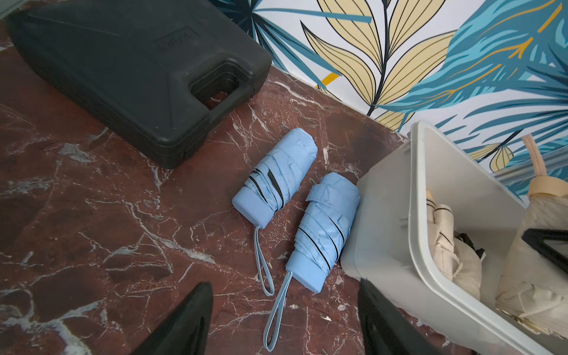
Prompt: distance the surface at (163,302) and the surface at (128,97)
Give it in meters.
Response: 0.196 m.

Prompt: Between the surface at (128,97) and the surface at (496,288), which is nearer the lens?
Response: The surface at (128,97).

Prompt: Tell me the distance from the camera to the surface at (163,302). Give it in meters.
Response: 0.199 m.

Prompt: In the actual world, the surface at (404,270) is how far from the surface at (302,111)? Give it in meters.
Response: 0.309 m.

Prompt: Quick check: how far is the surface at (249,149) from the surface at (435,15)? Give it in meters.
Response: 0.400 m.

Prompt: Guess how far the surface at (302,111) is from the lens. Give it in meters.
Response: 0.406 m.

Prompt: At what distance from the camera does the surface at (435,15) appear? Give it in meters.
Response: 0.355 m.

